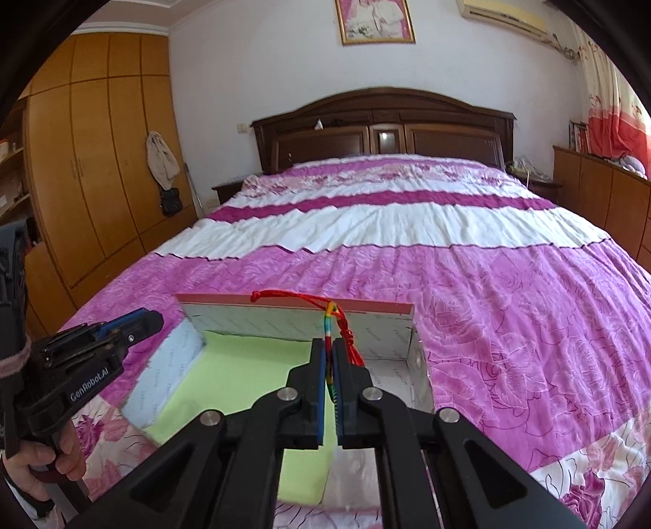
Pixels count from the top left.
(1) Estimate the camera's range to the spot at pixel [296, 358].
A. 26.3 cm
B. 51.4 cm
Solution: A. 26.3 cm
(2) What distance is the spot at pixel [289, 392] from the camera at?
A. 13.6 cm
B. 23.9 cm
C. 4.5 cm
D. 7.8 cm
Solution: D. 7.8 cm
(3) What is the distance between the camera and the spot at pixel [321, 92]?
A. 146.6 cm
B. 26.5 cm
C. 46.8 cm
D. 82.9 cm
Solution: A. 146.6 cm
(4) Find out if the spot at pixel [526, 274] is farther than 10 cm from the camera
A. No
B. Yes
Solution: B. Yes
